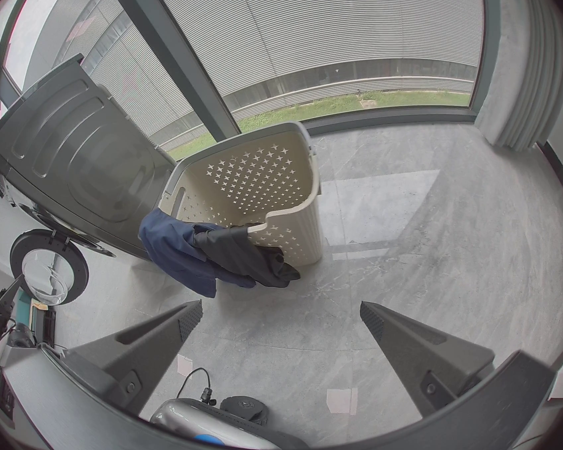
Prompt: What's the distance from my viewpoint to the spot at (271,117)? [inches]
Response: Around 32.3 in.

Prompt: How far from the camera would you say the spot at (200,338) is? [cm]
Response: Around 53.7 cm.

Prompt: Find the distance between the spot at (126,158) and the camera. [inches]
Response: Around 15.8 in.

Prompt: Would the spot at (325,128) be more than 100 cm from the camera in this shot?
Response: No.

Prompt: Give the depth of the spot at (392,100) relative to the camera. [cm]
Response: Around 67.9 cm.

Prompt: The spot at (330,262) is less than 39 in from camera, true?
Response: Yes.

